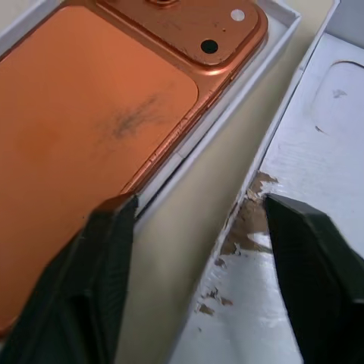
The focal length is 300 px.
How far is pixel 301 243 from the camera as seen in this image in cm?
7.3

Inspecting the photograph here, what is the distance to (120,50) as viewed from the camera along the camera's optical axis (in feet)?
0.403

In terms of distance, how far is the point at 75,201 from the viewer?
102mm

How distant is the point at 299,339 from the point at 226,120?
8.9 cm

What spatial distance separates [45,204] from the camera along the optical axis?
100 millimetres

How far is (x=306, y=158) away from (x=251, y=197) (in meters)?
0.033

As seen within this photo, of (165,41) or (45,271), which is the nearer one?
(45,271)

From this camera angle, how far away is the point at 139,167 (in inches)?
4.21

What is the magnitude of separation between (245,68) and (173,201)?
0.224 ft

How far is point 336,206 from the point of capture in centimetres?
12.6

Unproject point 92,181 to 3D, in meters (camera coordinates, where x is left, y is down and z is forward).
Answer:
(0.031, 0.000, 0.104)

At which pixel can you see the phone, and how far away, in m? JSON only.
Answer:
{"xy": [84, 143], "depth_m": 0.108}

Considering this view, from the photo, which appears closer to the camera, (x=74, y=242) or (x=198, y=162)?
(x=74, y=242)

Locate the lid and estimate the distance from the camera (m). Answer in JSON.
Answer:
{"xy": [332, 196], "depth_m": 0.127}

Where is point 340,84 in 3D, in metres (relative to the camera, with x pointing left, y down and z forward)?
(-0.078, -0.048, 0.147)

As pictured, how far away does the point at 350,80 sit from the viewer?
0.148 meters

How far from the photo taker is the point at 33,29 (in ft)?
0.408

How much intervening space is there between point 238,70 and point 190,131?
3.7 cm
